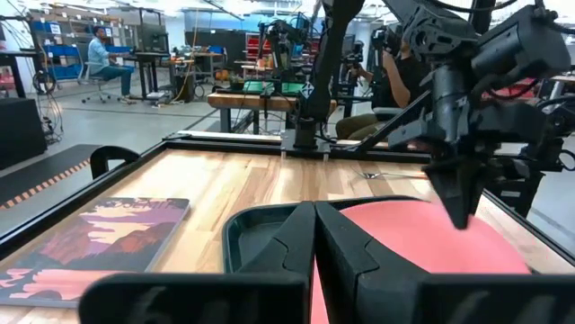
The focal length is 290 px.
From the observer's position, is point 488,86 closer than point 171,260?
Yes

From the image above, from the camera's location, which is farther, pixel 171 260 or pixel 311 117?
pixel 311 117

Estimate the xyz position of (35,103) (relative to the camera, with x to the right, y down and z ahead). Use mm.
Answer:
(-2499, -591, 2828)

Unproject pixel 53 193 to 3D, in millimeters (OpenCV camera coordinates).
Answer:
(-1774, 223, 2160)

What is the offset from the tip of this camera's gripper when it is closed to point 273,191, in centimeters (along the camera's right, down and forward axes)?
(-4.1, 3.3, 45.6)

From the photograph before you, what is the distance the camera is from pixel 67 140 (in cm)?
317.8

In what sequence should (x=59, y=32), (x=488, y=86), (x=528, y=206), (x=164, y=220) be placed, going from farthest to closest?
(x=59, y=32) > (x=528, y=206) > (x=164, y=220) > (x=488, y=86)

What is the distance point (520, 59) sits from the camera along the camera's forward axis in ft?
0.966

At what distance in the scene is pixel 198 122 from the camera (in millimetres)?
3988

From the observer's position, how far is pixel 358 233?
0.254 feet

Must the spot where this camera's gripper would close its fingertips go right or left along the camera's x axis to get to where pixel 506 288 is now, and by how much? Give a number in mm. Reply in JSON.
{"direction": "right", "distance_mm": 17}

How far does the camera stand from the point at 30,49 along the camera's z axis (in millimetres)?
3467

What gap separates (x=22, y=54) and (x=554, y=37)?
4.526 m

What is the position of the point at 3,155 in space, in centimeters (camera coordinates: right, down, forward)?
(-250.8, -7.8, 252.2)

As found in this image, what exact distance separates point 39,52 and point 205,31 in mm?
2268

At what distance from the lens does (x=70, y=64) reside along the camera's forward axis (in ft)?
14.827

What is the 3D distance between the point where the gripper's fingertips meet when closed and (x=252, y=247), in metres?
0.306

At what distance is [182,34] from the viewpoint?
4.913 m

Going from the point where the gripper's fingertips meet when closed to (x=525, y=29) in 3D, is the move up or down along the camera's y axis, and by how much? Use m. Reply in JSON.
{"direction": "up", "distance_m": 0.155}

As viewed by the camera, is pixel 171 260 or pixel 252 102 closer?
pixel 171 260

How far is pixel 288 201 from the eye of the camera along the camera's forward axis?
52.7 cm

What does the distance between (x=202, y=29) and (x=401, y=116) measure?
16.151ft

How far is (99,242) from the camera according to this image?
38.2 centimetres

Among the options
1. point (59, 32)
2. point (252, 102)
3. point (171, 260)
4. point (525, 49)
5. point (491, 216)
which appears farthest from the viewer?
point (59, 32)

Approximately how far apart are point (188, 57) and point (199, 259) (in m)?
5.225

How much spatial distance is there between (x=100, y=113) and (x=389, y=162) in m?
4.830
